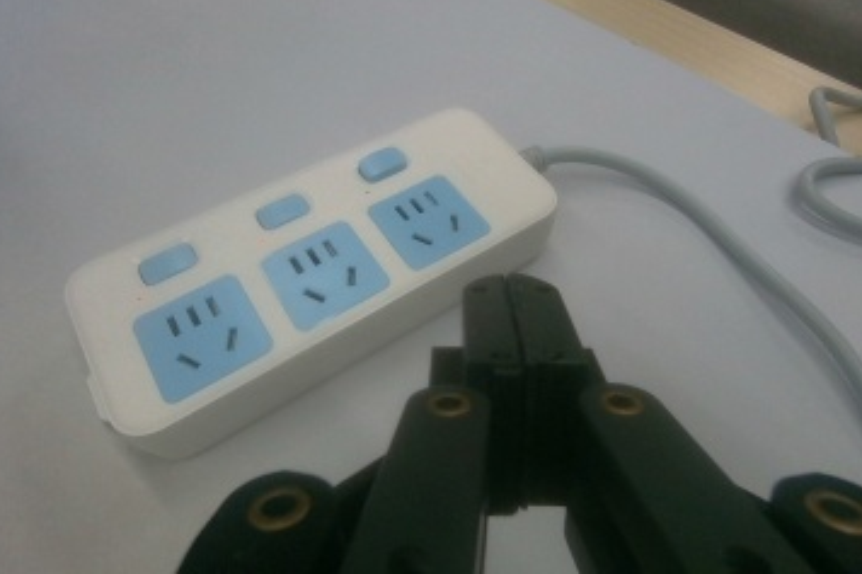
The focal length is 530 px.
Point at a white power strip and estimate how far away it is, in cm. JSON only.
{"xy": [226, 311], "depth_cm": 16.9}
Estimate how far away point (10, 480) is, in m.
0.167
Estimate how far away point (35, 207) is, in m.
0.225
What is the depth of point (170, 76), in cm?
27.4
